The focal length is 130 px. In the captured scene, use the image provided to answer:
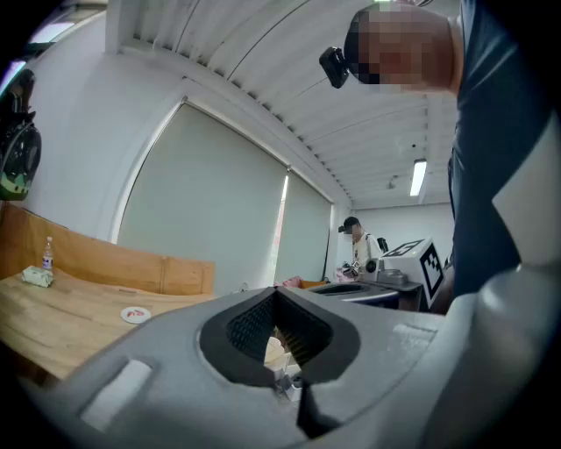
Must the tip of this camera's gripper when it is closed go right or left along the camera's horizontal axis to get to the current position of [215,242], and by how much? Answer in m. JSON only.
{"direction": "left", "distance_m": 0.702}

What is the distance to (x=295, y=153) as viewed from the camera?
2.100m

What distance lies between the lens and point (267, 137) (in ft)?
5.713

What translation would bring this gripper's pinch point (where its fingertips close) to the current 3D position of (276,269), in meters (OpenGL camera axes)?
(-0.067, -0.619, -1.764)

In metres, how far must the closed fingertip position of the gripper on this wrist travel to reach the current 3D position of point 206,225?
1.384

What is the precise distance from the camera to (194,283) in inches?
35.72

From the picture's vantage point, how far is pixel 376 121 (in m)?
1.387

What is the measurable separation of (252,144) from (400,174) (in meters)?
3.105

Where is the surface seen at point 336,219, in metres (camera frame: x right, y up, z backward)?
(1.477, 0.112, -3.355)

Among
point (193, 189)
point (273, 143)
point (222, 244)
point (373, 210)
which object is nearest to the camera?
point (193, 189)

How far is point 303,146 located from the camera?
216.0 cm

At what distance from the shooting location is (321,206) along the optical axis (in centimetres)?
304.8

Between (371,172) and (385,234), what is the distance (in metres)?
1.959

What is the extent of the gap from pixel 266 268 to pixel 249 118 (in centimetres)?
207.9

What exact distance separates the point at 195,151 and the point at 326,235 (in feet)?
10.102

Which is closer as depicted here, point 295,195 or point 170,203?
point 170,203

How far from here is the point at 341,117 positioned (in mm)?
1518

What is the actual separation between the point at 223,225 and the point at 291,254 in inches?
47.63

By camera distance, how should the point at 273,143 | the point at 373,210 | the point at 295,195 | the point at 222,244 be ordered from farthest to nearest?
the point at 373,210, the point at 295,195, the point at 273,143, the point at 222,244

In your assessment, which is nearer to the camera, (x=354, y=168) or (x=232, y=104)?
(x=232, y=104)

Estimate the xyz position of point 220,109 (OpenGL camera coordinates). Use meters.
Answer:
(-0.742, 1.420, -1.243)

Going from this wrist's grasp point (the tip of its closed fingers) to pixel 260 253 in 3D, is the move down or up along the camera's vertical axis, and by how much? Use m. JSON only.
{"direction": "down", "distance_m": 0.352}

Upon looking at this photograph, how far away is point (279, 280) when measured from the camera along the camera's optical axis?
1.897 m

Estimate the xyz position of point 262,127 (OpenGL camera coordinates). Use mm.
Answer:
(-256, 1372, -1629)

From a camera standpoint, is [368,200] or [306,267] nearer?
[306,267]

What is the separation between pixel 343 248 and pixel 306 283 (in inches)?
78.73

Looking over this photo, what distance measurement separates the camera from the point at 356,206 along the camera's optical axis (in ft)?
12.926
